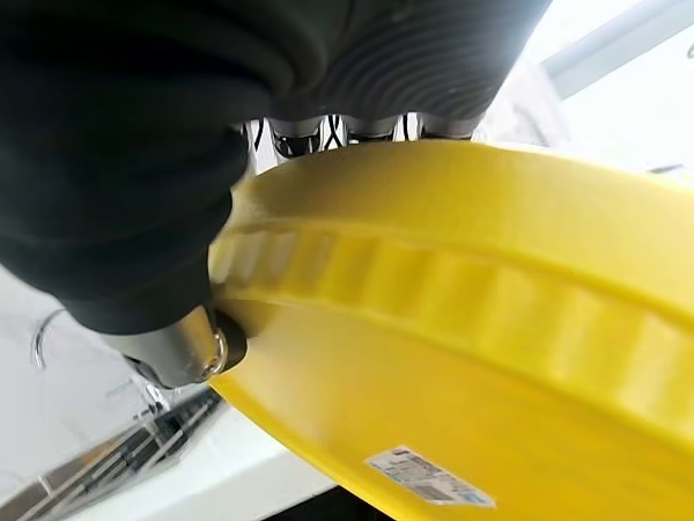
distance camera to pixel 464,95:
90 mm
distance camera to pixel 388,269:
63 mm
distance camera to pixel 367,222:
68 mm
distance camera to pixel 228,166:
62 mm
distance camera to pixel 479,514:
172 mm
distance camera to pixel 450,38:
67 mm
